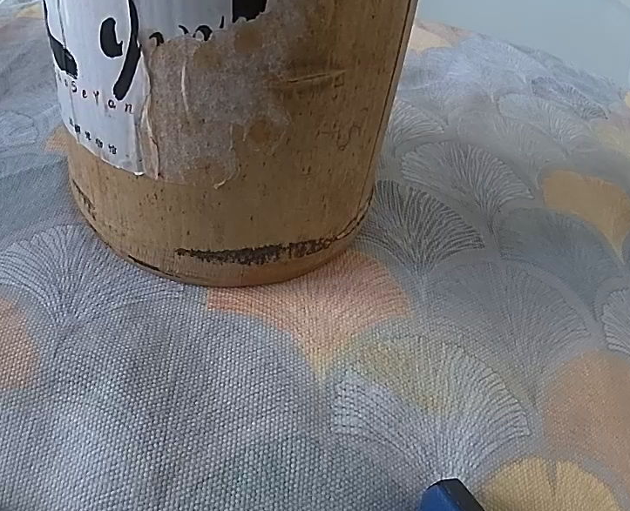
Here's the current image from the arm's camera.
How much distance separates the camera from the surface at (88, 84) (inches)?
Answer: approx. 4.1 in
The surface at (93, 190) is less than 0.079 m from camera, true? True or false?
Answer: false
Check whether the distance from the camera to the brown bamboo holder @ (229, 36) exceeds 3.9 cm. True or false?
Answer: true
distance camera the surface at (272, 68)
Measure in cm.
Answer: approx. 9.8 cm
